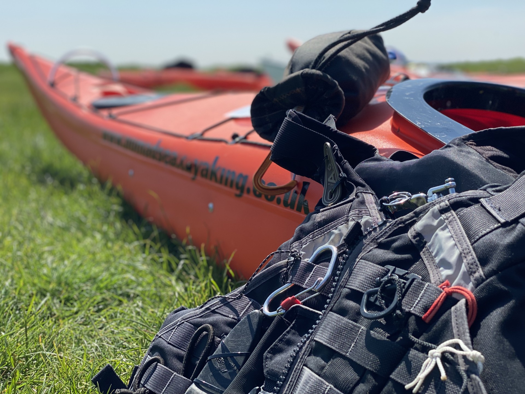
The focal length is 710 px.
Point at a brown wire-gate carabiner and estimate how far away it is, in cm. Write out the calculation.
Position in the image: (270, 188)
Edge pixels: (256, 170), (287, 192)
Size in the image = sqrt((287 - 256)^2 + (192 - 170)^2) = 38 px
Real size ≈ 5.3 cm
Depth = focal length * real size / size in the image = 710 * 5.3 / 38 = 99.0 cm
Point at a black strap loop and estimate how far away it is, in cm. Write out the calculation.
Position in the image: (202, 356)
Edge pixels: (187, 377), (209, 324)
Size in the image = sqrt((209 - 187)^2 + (377 - 324)^2) = 57 px
Real size ≈ 6.5 cm
Depth = focal length * real size / size in the image = 710 * 6.5 / 57 = 81.0 cm
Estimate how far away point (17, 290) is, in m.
1.116
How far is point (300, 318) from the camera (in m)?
0.757
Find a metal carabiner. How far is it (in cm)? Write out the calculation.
Position in the image: (311, 288)
Edge pixels: (266, 315), (336, 255)
Size in the image = sqrt((336 - 266)^2 + (315 - 255)^2) = 92 px
Real size ≈ 10.0 cm
Depth = focal length * real size / size in the image = 710 * 10.0 / 92 = 77.2 cm
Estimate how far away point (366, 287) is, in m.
0.718
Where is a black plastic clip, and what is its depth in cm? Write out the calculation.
Position in the image: (387, 291)
Edge pixels: (363, 315), (407, 271)
Size in the image = sqrt((407 - 363)^2 + (315 - 271)^2) = 62 px
Real size ≈ 6.2 cm
Depth = focal length * real size / size in the image = 710 * 6.2 / 62 = 71.0 cm
